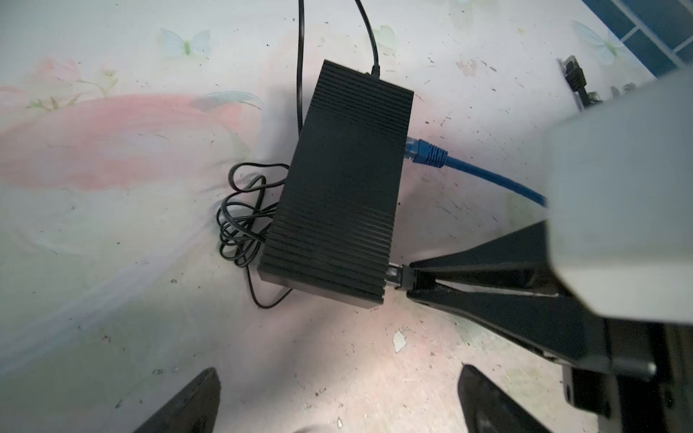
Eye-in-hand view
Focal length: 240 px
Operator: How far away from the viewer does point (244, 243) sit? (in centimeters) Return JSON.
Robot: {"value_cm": 17.0}
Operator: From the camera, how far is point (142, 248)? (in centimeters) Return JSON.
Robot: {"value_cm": 15.9}
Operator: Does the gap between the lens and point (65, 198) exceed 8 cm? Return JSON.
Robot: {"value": true}
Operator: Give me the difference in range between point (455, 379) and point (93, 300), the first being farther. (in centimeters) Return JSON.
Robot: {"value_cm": 2.3}
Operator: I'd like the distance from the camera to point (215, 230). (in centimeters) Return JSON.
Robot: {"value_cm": 17.0}
